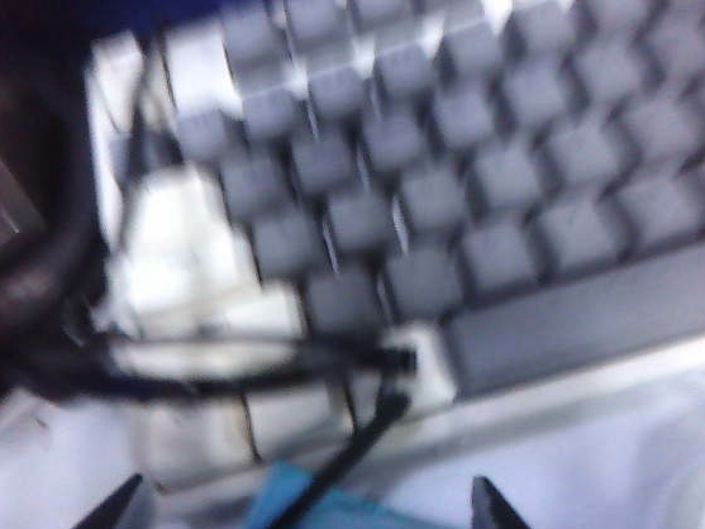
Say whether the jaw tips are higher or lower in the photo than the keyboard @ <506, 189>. lower
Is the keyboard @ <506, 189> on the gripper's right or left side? right
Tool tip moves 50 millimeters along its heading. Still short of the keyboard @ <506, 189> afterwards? yes
